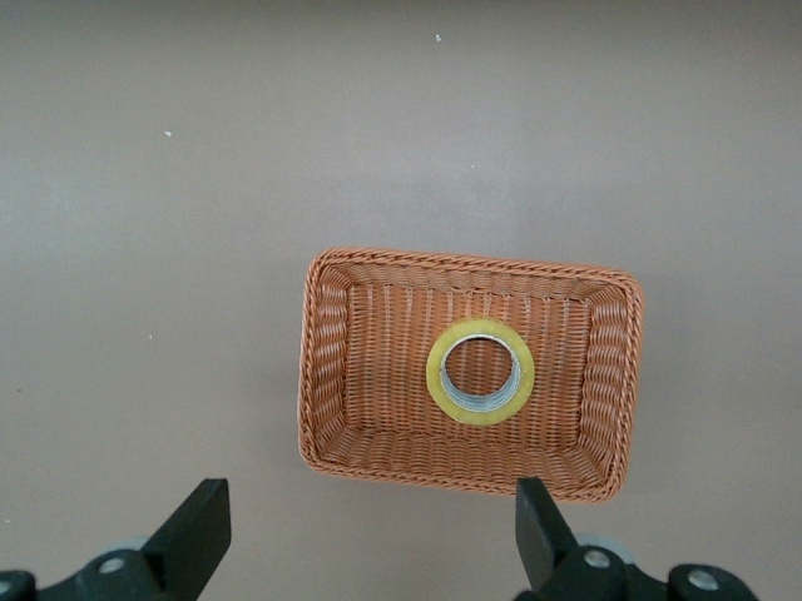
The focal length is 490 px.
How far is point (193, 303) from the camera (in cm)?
58.1
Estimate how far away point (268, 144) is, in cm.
55.8
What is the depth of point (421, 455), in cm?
53.8
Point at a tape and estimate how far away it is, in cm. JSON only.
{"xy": [434, 376], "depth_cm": 50.4}
